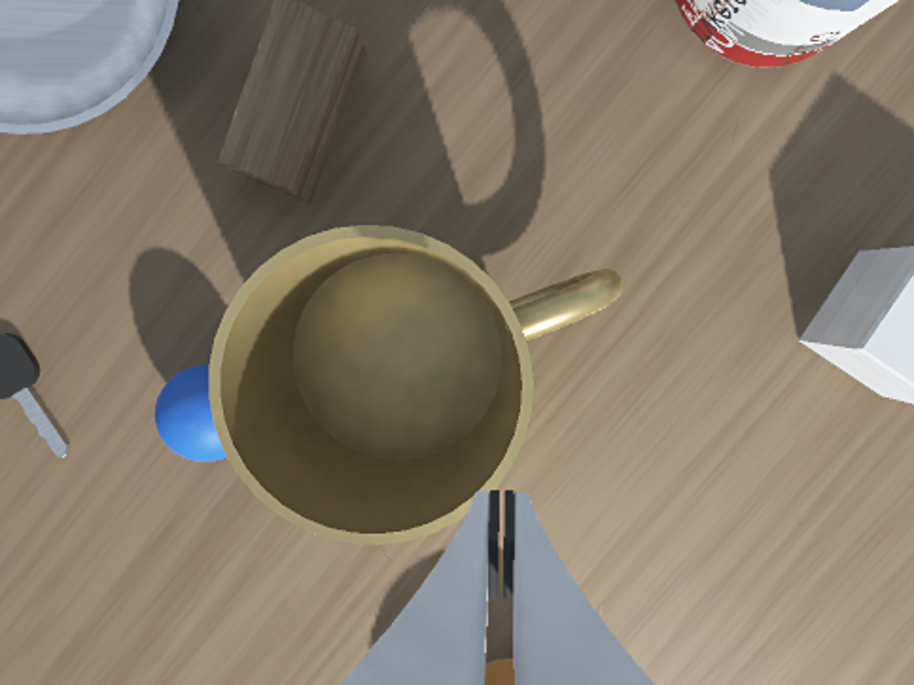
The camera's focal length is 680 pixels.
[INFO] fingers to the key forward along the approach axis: 10 cm.
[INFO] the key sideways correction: Left 18 cm.
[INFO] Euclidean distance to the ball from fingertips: 13 cm.
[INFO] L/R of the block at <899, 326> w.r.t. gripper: Right.
